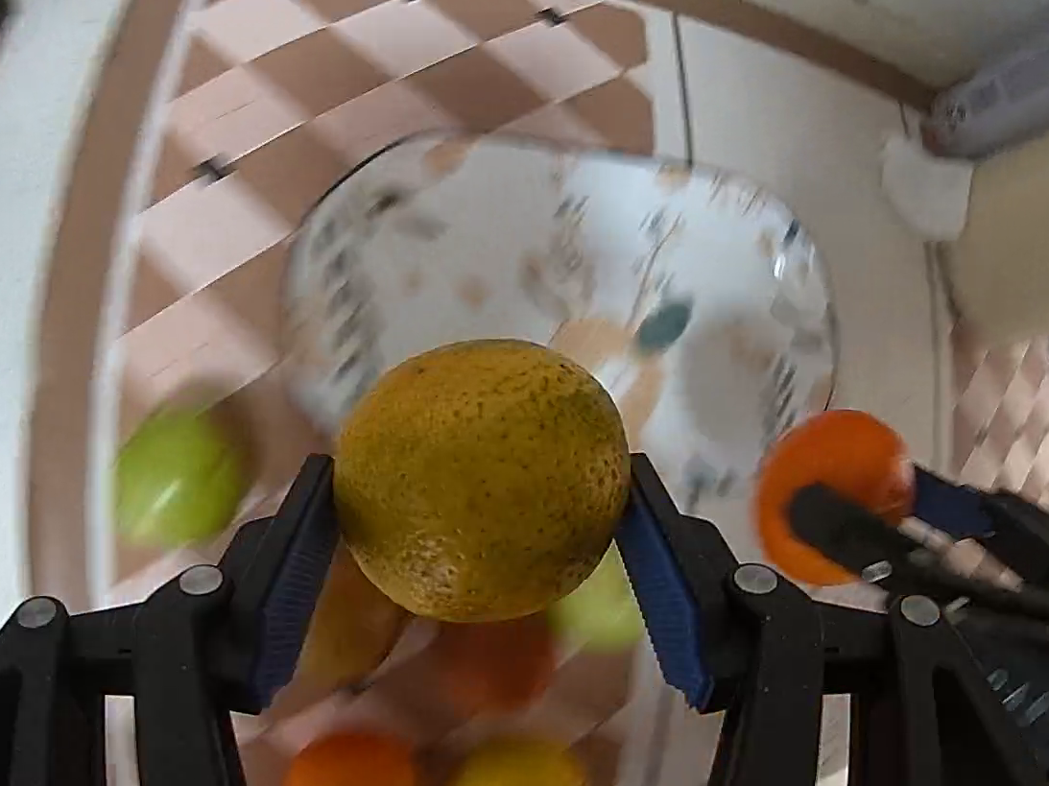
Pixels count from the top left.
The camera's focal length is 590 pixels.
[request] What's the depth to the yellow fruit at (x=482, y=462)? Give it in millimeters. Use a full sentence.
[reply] The camera sees the yellow fruit at (x=482, y=462) at a depth of 97 millimeters.
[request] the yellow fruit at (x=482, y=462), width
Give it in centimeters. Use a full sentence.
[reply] The real width of the yellow fruit at (x=482, y=462) is roughly 5.6 centimeters.
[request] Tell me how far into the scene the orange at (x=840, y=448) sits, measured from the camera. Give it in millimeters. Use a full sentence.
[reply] The distance between the lens and the orange at (x=840, y=448) is 154 millimeters.
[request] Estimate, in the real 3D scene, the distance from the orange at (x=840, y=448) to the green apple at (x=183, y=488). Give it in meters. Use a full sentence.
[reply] Between the orange at (x=840, y=448) and the green apple at (x=183, y=488), the distance is 0.226 meters.
